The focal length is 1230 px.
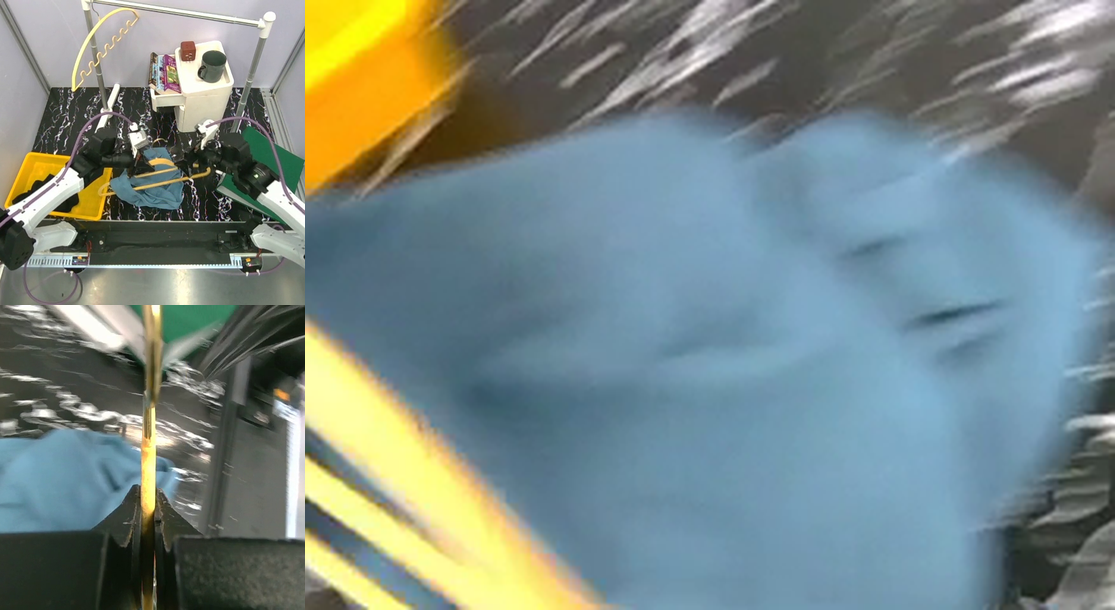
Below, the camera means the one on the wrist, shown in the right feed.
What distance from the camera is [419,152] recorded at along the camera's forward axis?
0.47m

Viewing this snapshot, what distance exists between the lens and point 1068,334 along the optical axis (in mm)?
394

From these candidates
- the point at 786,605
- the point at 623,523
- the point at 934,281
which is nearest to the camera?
the point at 786,605

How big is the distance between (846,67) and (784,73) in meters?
0.02

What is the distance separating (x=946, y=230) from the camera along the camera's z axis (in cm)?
39.6

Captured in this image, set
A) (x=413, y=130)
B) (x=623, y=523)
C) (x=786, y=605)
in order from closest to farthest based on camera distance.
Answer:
(x=786, y=605), (x=623, y=523), (x=413, y=130)

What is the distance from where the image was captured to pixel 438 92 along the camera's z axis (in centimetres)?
48.1

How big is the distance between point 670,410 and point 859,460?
0.06m

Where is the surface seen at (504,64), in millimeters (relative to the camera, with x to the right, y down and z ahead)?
(-79, -91, 485)

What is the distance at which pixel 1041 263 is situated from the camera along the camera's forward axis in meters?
0.40

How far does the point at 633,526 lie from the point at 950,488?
9.3 cm

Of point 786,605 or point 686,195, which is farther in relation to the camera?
point 686,195

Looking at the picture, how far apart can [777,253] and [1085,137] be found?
11.9cm

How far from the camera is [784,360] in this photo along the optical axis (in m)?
0.37

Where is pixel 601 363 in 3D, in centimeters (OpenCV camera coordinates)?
(-3.5, 1.9, 39.4)

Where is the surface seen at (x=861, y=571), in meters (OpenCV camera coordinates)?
(0.042, 0.074, 0.338)

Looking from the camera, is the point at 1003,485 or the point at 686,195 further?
the point at 686,195

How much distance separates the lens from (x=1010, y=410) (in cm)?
38.6

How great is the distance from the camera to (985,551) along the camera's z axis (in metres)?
0.34

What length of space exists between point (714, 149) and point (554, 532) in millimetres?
135

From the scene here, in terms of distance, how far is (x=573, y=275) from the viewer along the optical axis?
41.2cm

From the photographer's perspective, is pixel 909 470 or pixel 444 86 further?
pixel 444 86

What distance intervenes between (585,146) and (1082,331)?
174mm
